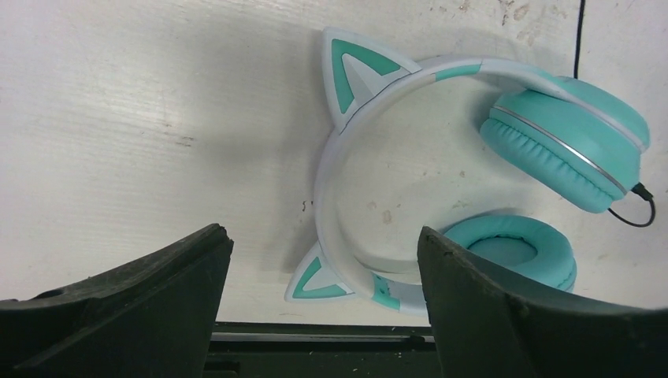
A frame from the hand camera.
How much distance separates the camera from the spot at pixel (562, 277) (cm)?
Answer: 21.1 cm
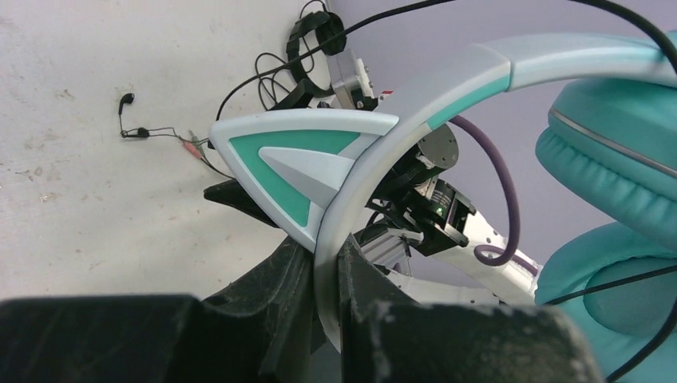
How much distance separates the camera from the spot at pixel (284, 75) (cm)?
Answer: 71.5 cm
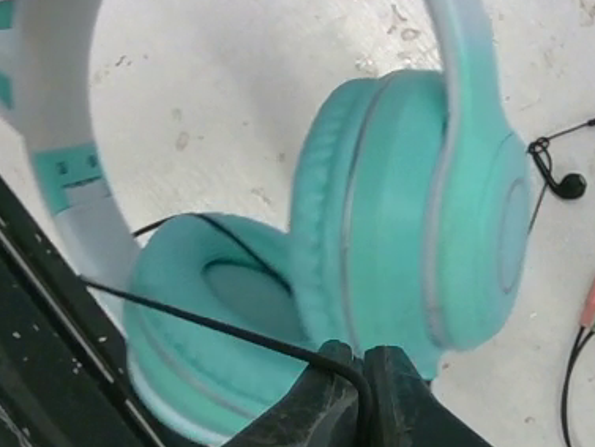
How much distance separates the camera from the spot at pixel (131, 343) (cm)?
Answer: 23.2 cm
